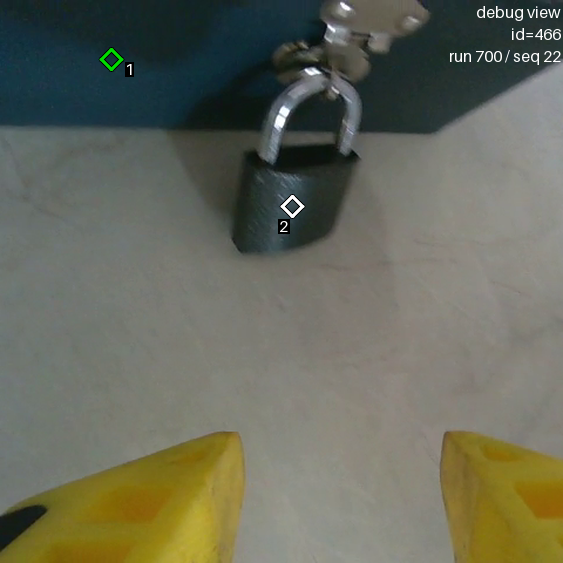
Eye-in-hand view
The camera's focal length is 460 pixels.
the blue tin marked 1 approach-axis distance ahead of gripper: 1.1 in.
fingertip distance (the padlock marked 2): 2.4 in.
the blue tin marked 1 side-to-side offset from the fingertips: Left by 1.7 in.
